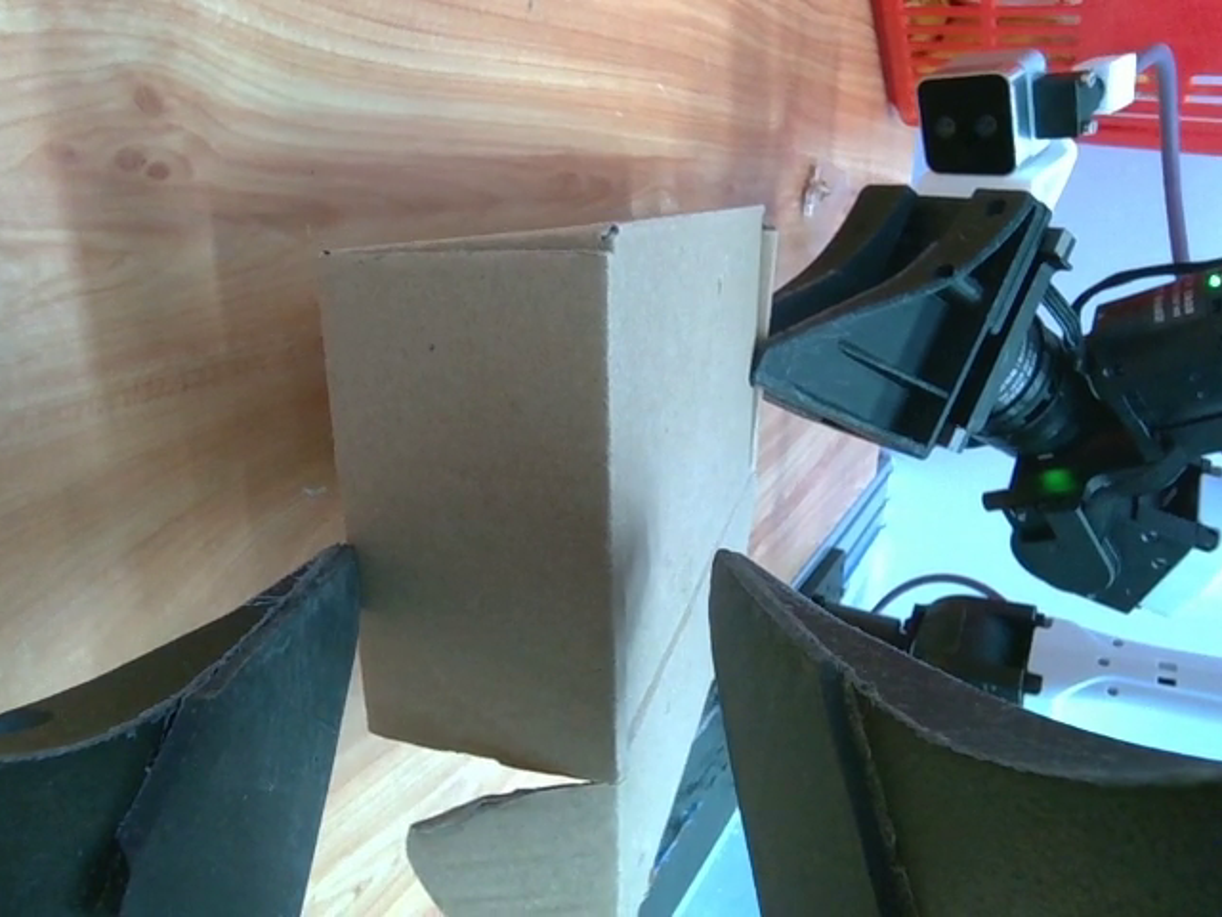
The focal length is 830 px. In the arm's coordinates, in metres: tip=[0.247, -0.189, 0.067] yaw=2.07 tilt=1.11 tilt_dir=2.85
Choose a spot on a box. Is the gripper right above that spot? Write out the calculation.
Box: pixel (537, 497)
Where the gripper would land: (531, 563)
Offset right in the image ≈ -0.014 m
Offset up in the image ≈ 0.017 m
Image right, in the arm's axes = (cos(yaw), sin(yaw)) = (cos(2.07), sin(2.07)) = (-0.479, 0.878)
Image up, in the arm's axes = (-sin(yaw), cos(yaw)) = (-0.878, -0.479)
Move = offset right * image right + offset up * image up = -0.014 * (-0.479, 0.878) + 0.017 * (-0.878, -0.479) = (-0.008, -0.020) m
New position = tip + move = (0.247, -0.189) + (-0.008, -0.020) = (0.239, -0.209) m
Length of the move = sqrt((-0.008)^2 + (-0.020)^2) = 0.022 m
Lined up (within 0.02 m)? 0.022 >= 0.02, so no
